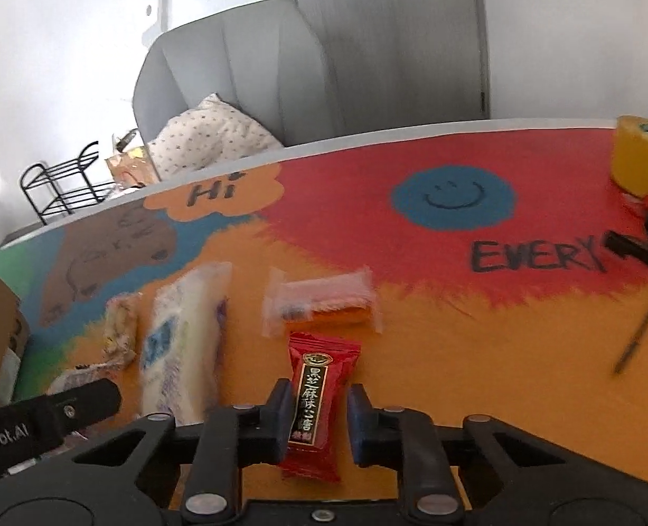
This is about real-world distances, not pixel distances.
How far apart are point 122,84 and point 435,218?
6.240 feet

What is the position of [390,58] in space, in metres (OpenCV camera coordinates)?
(0.293, -0.917, 1.579)

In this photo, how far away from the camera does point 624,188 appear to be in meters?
0.248

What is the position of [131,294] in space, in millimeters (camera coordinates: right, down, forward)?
(-144, 22, 272)

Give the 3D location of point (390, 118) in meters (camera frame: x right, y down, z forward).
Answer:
(0.309, -0.686, 1.769)

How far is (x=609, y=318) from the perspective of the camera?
172 mm

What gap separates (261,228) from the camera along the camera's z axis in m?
0.297

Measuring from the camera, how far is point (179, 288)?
21.8 cm

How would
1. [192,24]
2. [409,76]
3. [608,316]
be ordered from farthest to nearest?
[409,76] → [192,24] → [608,316]

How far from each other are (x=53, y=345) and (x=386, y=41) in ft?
5.624

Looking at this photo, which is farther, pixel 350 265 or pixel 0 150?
pixel 0 150

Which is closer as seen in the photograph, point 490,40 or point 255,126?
point 255,126

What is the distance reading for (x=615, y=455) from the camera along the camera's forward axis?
0.396 feet

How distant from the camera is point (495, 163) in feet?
1.005

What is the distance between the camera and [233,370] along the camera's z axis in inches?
7.92

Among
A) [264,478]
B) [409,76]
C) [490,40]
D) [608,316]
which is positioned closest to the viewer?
[264,478]

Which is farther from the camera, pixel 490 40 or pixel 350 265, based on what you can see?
pixel 490 40

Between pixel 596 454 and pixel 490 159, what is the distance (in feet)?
0.840

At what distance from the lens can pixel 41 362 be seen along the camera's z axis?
0.237 meters

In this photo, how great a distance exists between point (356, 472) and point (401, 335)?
7.6 centimetres

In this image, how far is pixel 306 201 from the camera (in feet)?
1.024

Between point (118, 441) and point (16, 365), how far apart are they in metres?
0.237

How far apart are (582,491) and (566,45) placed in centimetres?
124.0
